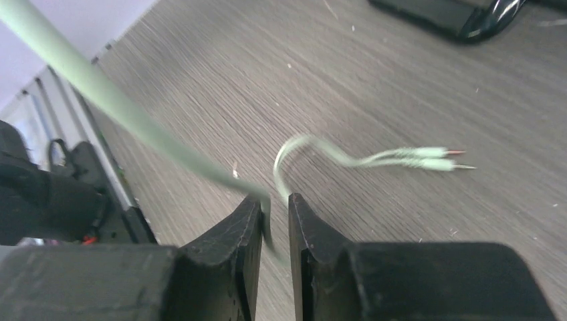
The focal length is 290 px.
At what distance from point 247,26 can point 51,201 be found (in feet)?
0.890

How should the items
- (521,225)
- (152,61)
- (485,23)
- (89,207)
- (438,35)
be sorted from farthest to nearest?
(152,61) > (89,207) > (438,35) > (485,23) > (521,225)

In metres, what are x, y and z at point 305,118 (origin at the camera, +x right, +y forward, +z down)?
(0.024, 0.272, -0.042)

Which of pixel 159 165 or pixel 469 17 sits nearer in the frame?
pixel 469 17

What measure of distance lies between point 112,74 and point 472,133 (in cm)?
43.9

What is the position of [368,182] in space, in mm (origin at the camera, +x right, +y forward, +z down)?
(71, 233, 15)

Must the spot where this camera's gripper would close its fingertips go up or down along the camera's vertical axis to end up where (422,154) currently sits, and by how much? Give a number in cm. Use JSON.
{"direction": "up", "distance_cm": 2.6}

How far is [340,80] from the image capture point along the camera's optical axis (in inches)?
10.76

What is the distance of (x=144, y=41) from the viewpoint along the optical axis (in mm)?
406

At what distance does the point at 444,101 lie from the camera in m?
0.233

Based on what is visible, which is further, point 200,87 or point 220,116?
point 200,87

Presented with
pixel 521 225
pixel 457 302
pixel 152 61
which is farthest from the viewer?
pixel 152 61

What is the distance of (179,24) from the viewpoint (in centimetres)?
39.0

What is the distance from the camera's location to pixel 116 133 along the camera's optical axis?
0.360m

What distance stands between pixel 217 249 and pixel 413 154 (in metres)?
0.197

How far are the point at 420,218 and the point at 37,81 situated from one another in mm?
590

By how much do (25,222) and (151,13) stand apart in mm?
331

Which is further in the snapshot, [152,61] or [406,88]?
[152,61]

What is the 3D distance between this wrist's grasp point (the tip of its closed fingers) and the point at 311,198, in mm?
100

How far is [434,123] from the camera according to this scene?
23.0 cm

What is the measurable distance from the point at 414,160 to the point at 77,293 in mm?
233

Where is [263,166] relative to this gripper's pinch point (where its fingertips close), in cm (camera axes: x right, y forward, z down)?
(-1.2, 12.1, -1.6)

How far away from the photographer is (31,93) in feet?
1.525

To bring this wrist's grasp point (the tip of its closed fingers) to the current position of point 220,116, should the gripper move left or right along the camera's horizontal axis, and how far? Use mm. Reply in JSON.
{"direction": "left", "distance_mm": 61}

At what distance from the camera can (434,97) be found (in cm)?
23.7

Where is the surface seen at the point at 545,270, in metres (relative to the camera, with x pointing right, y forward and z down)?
(0.164, 0.177, 0.066)

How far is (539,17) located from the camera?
9.02 inches
